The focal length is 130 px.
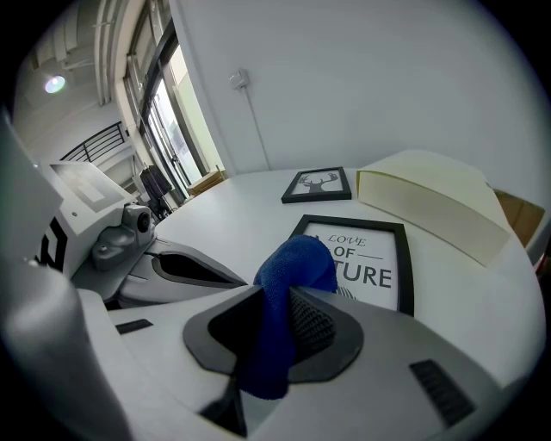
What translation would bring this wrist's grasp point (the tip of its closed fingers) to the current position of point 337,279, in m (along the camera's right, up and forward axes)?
(0.068, -0.007, 0.011)

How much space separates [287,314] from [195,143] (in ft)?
6.381

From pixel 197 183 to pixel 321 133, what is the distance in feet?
2.856

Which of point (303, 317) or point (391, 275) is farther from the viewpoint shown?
point (391, 275)

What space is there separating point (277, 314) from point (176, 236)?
1.286 ft

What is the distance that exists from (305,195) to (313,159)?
35.4 centimetres

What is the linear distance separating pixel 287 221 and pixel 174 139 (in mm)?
2433

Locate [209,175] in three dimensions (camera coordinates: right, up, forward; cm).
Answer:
(-51.4, 34.2, 91.5)

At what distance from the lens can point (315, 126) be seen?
44.8cm

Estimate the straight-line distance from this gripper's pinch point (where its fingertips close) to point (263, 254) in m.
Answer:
0.083

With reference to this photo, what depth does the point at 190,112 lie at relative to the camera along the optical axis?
1.122 meters

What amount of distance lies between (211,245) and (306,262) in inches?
8.23

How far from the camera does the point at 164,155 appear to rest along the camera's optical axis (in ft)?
6.735

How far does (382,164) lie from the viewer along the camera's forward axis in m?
0.190

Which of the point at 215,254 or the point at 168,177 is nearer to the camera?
the point at 215,254

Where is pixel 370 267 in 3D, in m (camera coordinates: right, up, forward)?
(0.100, -0.051, 0.115)

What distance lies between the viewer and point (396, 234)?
0.417 feet

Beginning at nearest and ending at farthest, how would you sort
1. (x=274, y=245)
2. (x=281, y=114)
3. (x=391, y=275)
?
(x=391, y=275), (x=274, y=245), (x=281, y=114)

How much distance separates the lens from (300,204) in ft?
0.913

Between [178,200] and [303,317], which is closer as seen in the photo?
[303,317]

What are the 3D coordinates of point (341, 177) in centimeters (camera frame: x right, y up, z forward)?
(17.4, 11.3, 31.7)

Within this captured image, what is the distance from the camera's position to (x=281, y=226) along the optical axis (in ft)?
0.764

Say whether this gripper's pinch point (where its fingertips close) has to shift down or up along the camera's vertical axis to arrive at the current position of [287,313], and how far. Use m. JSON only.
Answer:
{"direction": "down", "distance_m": 0.025}

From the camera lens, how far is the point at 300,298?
3.19 inches

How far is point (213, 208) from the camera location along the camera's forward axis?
1.406 feet

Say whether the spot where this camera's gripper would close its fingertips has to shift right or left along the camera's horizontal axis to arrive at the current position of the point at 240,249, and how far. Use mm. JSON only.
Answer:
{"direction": "left", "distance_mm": 53}

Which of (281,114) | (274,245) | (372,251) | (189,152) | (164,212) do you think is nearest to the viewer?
(372,251)
